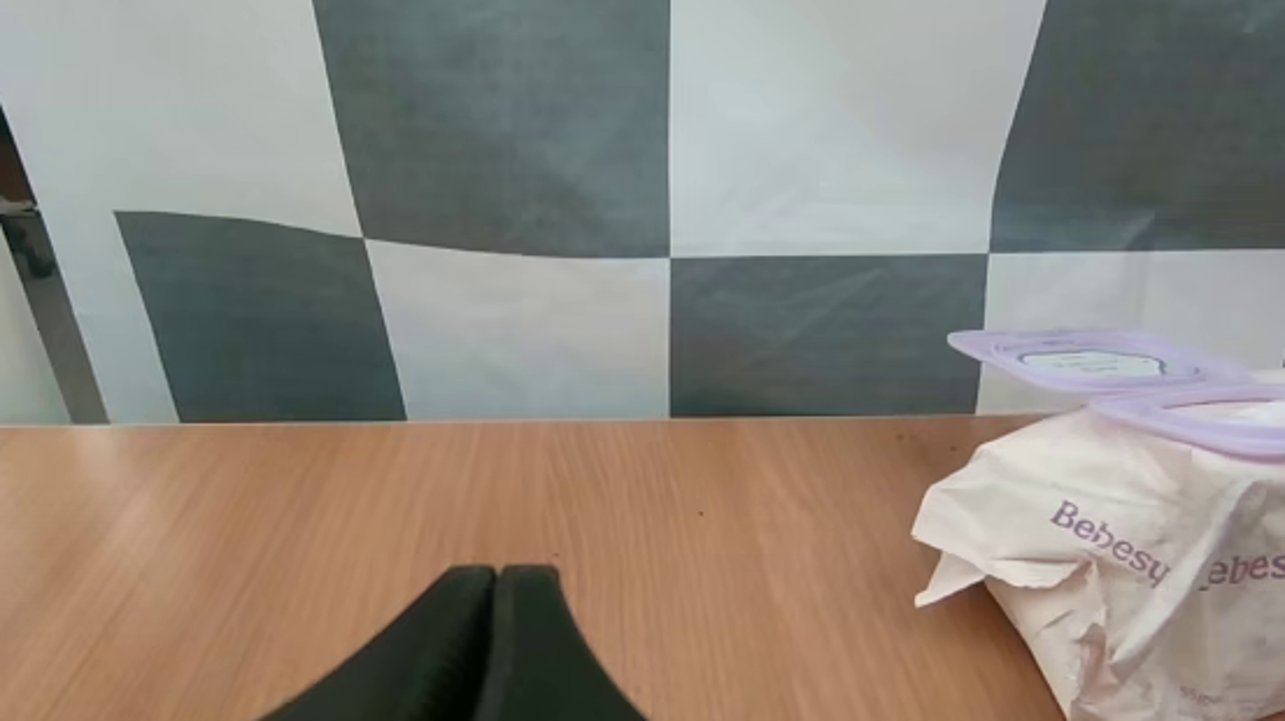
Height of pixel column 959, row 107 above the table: 14.9 centimetres
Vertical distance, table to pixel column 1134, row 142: 13.3 centimetres
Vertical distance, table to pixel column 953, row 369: 2.4 centimetres
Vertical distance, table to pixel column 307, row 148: 13.2 centimetres
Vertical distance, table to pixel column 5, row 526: 0.0 centimetres
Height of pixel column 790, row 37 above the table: 17.8 centimetres
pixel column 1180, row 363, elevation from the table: 8.3 centimetres
